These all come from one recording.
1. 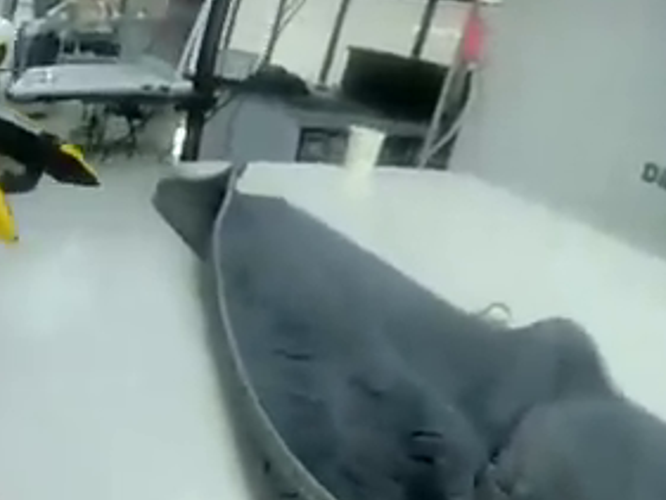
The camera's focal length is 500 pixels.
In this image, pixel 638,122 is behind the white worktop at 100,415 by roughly 204.3 centimetres.
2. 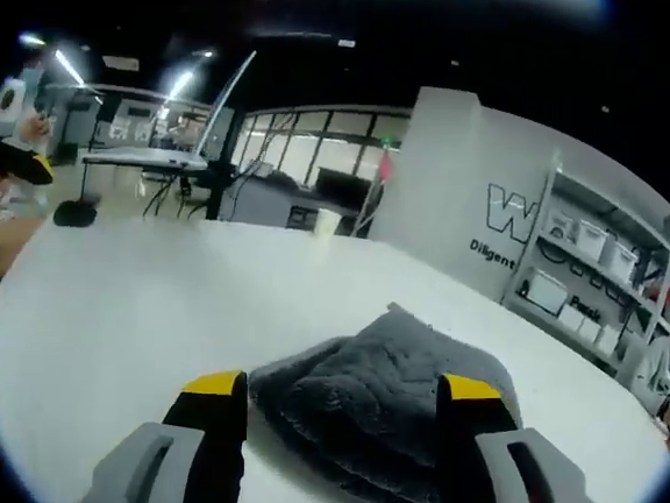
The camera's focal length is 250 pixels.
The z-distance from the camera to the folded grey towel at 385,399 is 10.6 centimetres.
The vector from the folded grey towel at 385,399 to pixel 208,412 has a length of 8.3 centimetres.
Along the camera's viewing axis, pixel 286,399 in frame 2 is 10.5 centimetres out.
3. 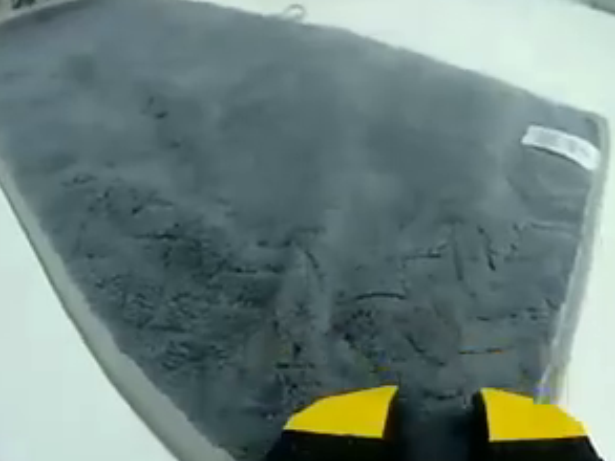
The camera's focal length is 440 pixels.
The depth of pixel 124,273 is 16.9 centimetres.
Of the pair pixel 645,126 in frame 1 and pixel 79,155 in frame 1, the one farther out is pixel 645,126 in frame 1.
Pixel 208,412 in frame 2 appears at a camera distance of 6.4 centimetres.
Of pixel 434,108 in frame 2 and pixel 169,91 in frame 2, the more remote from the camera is pixel 169,91 in frame 2.
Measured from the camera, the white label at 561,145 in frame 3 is 24.3 centimetres away.
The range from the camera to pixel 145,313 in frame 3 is 15.5 centimetres.
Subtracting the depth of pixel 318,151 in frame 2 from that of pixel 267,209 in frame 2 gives -198.8 centimetres.
